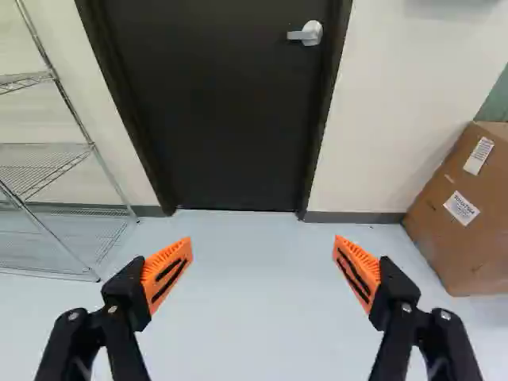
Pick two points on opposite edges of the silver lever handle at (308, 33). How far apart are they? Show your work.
Actual span: about 14.4 cm
Opposite edges: (286, 33), (322, 33)
Span in the image = 322 - 286 = 36 px
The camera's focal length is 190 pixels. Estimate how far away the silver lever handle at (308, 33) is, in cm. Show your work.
Distance = focal length * actual span / span in the image = 190 * 14.4 / 36 = 76.0 cm
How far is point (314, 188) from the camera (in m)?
1.205
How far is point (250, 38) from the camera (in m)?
0.783
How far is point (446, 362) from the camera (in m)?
0.079
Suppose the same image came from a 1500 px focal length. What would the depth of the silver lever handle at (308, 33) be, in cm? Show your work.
Distance = focal length * actual span / span in the image = 1500 * 14.4 / 36 = 600.0 cm
